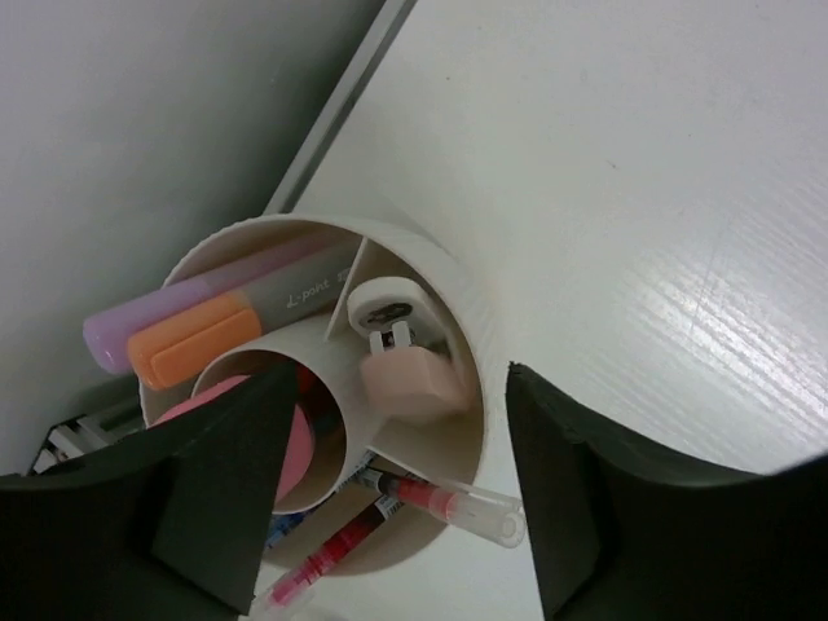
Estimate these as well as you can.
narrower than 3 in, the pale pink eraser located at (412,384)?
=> yes
